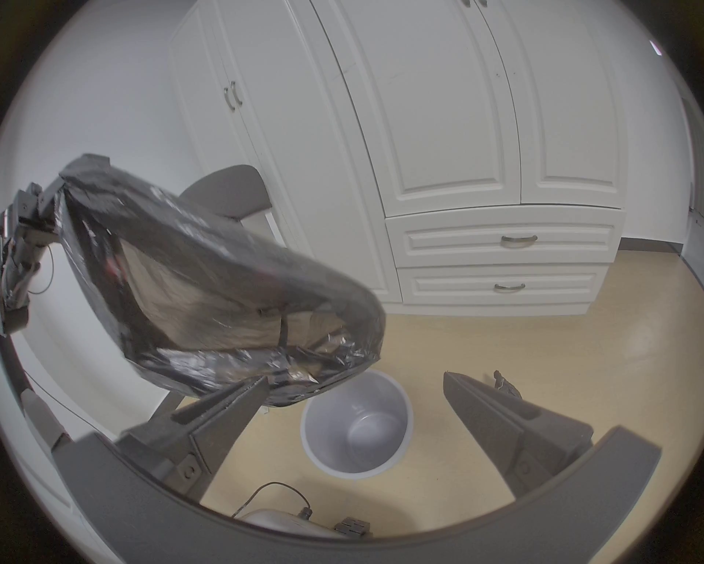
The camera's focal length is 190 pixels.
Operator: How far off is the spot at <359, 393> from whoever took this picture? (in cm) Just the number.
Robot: 45
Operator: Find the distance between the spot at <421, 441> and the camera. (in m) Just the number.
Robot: 0.41
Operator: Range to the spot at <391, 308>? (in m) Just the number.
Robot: 0.83
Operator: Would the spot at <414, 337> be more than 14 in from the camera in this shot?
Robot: Yes.
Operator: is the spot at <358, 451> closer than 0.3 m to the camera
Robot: No.
